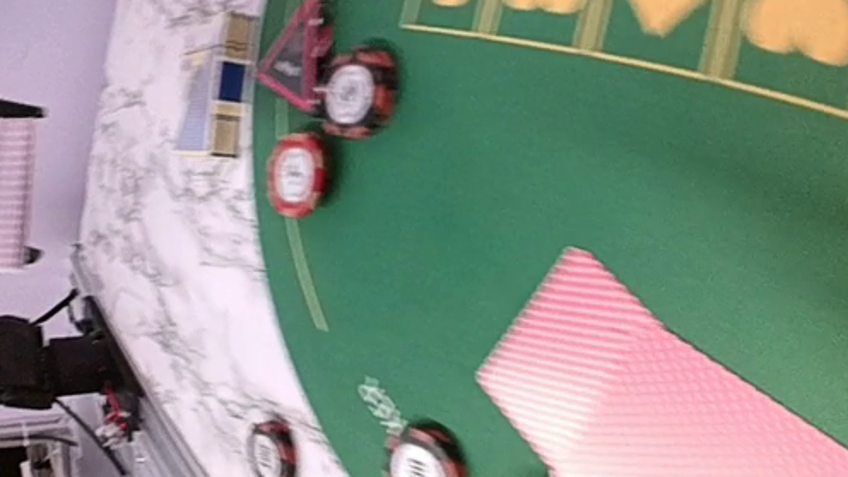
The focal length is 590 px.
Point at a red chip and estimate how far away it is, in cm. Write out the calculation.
Location: (296, 163)
Opposite edges: (297, 134), (297, 217)
Apparent span = 217 - 134 = 83 px
True span: about 4.0 cm
Depth = focal length * true span / apparent span = 590 * 4.0 / 83 = 28.4 cm
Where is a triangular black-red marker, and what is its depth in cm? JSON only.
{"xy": [296, 60], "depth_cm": 28.2}
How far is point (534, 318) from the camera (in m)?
0.19
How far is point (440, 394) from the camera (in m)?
0.22
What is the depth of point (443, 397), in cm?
22.2
